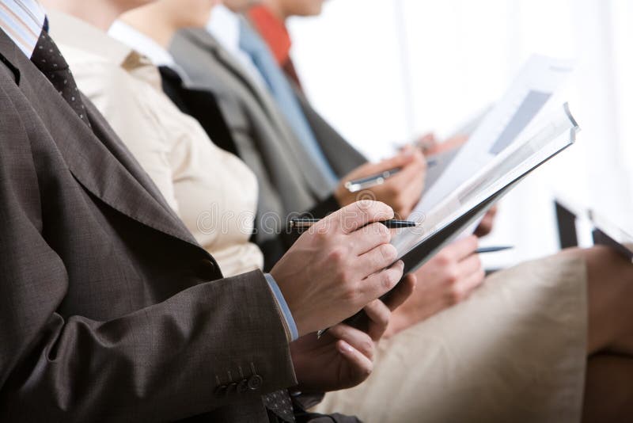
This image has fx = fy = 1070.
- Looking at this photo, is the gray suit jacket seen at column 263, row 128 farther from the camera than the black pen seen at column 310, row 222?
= Yes
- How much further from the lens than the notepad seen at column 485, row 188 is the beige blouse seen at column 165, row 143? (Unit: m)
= 0.46
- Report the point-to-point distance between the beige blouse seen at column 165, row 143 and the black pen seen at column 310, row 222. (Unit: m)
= 0.48
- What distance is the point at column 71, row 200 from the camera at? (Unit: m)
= 1.00
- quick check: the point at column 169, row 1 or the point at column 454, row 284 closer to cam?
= point at column 454, row 284
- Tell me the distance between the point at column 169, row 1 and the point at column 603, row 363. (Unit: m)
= 1.05
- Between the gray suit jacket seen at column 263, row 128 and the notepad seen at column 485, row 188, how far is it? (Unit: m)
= 1.17
